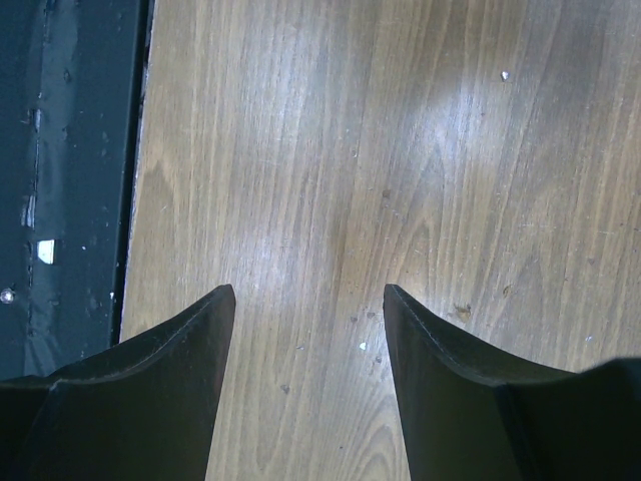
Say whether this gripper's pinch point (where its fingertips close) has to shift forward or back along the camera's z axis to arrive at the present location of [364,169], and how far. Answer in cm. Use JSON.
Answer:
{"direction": "forward", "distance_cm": 8.5}

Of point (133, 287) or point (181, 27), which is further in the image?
point (133, 287)

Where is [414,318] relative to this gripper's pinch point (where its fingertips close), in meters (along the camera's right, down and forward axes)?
(0.031, 0.001, -0.042)

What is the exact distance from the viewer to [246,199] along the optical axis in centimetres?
24.6

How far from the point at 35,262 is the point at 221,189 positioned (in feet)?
0.476

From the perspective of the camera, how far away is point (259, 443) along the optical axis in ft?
0.865

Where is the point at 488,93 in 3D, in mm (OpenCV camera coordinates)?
(93, -84, 220)

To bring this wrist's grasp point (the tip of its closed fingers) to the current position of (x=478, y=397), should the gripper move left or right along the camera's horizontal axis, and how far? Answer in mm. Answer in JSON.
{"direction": "right", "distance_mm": 29}

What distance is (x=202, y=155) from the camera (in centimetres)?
24.6

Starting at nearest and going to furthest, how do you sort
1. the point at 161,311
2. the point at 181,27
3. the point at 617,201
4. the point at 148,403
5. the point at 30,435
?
the point at 30,435 < the point at 148,403 < the point at 617,201 < the point at 181,27 < the point at 161,311

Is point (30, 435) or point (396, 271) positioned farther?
point (396, 271)

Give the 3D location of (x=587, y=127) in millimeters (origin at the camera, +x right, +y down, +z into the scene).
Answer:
(147, -64, 216)

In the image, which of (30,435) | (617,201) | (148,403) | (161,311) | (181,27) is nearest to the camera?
(30,435)

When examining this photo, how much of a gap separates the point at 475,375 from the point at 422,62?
20.3 centimetres

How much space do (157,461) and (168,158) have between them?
0.206 m

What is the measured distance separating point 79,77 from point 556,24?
0.288 m

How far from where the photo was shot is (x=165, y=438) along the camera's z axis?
8.5cm

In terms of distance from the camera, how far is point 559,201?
222mm

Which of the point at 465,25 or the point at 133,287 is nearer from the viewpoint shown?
the point at 465,25

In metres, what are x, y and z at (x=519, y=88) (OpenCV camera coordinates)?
(0.110, -0.086, 0.218)

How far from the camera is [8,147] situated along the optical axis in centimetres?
26.1

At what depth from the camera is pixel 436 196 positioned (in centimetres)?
23.0

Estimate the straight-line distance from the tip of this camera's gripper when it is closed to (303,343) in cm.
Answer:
11.2

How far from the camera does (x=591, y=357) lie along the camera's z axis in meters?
0.229

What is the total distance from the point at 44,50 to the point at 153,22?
3.05 inches

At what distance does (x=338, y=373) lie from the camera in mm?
250

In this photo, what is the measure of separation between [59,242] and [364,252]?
20.7 centimetres
